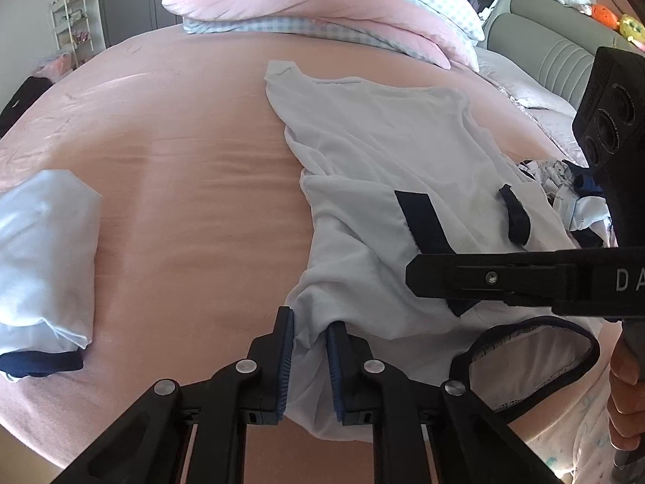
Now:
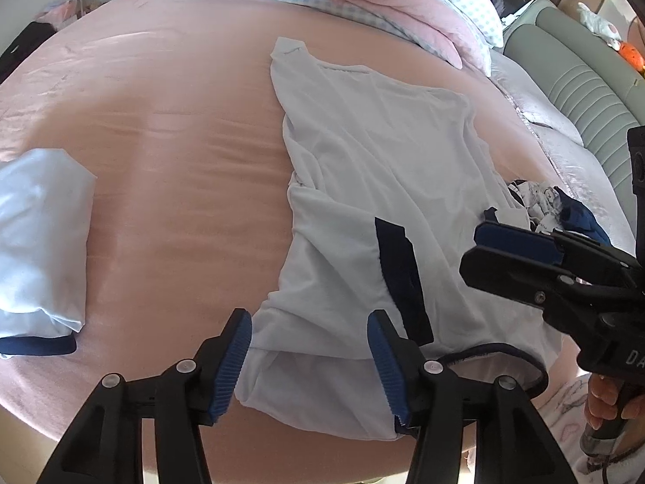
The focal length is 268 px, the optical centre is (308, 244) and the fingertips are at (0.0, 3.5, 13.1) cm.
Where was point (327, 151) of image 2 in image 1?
[333, 150]
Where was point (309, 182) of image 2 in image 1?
[321, 172]
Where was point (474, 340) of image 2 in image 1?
[517, 316]
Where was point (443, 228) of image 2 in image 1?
[461, 209]
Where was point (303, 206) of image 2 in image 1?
[320, 192]
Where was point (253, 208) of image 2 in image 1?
[264, 214]
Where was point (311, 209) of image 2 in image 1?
[329, 192]
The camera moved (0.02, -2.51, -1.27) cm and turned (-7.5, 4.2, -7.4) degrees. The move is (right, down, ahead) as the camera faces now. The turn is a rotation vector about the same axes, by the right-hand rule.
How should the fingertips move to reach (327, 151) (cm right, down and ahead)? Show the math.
Same point in image 1: (333, 150)
Lens distortion: small
Corrected for the turn = (333, 150) rotated by (7.5, -4.2, 7.4) degrees = (329, 112)
Parallax in y = 112 - 151 = -39 px
Pixels from centre = 112 - 244 = -132 px
Depth = (focal length * move down - pixels from centre * move ahead) / parallax = (268 * (-2.51) - (-132) * (-1.27)) / (-39) = (-672.68 - 167.64) / (-39) = -840.32 / (-39) = 21.5 cm
Right of the camera ~ 1.6 cm
Down from the camera ~ -7.9 cm
From the fingertips = (right, down, depth) - fingertips = (1.6, -7.9, 21.5) - (0.0, 3.5, 13.1) = (1.6, -11.4, 8.4) cm
Would the fingertips close on that exact spot? no
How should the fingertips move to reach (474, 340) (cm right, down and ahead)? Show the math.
Same point in image 1: (517, 316)
Lens distortion: too large to triangulate
Estimated depth ~ 16.9 cm
Right of the camera ~ 12.9 cm
Down from the camera ~ 7.4 cm
From the fingertips = (right, down, depth) - fingertips = (12.9, 7.4, 16.9) - (0.0, 3.5, 13.1) = (12.9, 3.9, 3.8) cm
Would the fingertips close on that exact spot? no
